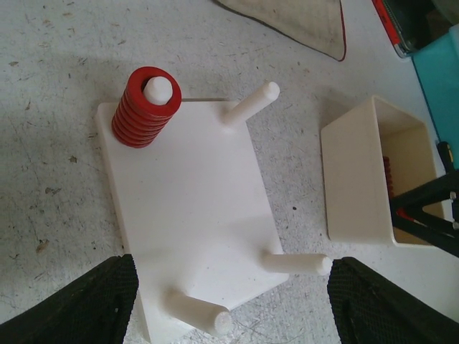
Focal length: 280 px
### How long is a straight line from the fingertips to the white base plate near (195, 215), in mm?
About 109 mm straight-line.

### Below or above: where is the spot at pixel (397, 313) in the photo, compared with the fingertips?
In the photo, the spot at pixel (397, 313) is below the fingertips.

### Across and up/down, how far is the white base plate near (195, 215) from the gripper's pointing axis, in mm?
Go 29 mm to the left and 41 mm down.

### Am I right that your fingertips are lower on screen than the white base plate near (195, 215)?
Yes.

